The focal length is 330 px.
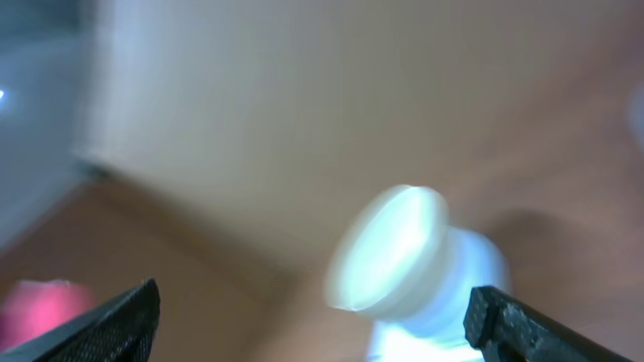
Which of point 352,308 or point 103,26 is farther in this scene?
point 103,26

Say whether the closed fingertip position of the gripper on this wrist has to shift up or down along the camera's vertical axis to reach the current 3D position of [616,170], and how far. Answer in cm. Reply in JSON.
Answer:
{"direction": "up", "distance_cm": 4.4}

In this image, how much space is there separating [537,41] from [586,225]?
1.059ft

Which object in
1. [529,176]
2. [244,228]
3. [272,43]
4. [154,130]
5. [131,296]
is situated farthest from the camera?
[244,228]

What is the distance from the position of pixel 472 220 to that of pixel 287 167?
489mm

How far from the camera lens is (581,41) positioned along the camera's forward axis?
46.2cm

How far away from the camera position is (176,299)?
949mm

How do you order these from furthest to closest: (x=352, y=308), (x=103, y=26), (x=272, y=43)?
(x=103, y=26) → (x=272, y=43) → (x=352, y=308)

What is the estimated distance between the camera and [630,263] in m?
0.242

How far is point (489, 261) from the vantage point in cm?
33.8

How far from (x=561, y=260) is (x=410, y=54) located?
395 millimetres

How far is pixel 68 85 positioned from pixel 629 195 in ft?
5.204

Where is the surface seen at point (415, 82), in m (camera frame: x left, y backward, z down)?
(-0.173, -0.584, -0.175)

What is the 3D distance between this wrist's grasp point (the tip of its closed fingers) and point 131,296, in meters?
0.049

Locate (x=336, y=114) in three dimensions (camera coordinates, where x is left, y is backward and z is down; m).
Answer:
(-0.037, -0.681, -0.138)

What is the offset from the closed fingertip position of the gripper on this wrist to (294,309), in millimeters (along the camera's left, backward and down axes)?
(65, -778, 311)

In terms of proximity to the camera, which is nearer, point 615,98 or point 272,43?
point 615,98

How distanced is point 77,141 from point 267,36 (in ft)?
3.400

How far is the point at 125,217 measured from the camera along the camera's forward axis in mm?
1016

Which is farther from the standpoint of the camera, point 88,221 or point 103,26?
point 88,221

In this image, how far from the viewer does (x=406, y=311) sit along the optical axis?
0.319 metres

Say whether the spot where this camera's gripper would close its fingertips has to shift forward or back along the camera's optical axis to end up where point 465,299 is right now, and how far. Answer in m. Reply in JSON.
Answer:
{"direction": "forward", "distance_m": 0.225}

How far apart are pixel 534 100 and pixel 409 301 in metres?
0.383

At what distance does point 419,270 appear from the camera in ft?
0.988

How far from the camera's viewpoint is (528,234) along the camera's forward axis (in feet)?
1.121

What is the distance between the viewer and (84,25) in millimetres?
1079

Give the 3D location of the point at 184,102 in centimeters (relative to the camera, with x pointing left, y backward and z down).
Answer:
(33.4, -81.1, -19.6)
